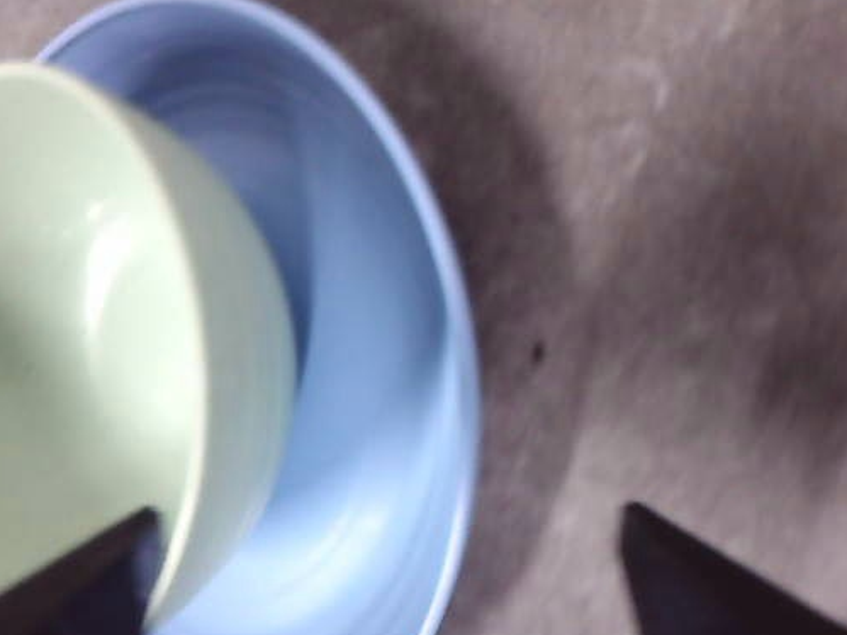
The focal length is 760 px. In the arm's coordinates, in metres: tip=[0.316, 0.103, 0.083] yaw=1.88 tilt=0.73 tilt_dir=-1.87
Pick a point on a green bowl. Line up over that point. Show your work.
Green bowl: at (75, 330)
Where the gripper would land: (540, 487)
Gap right in the image ≈ -0.146 m
Gap up in the image ≈ 0.036 m
Image right, in the arm's axes = (cos(yaw), sin(yaw)) = (cos(1.88), sin(1.88)) = (-0.304, 0.953)
Image up, in the arm's axes = (-sin(yaw), cos(yaw)) = (-0.953, -0.304)
Move = gap right × image right + gap up × image up = -0.146 × (-0.304, 0.953) + 0.036 × (-0.953, -0.304) = (0.010, -0.150) m
New position = tip + move = (0.316, 0.103) + (0.010, -0.150) = (0.326, -0.047) m
Length of the move = √(0.010² + (-0.150)²) = 0.150 m
Lined up to begin with (within 0.02 m)? 0.150 ≥ 0.02, so no
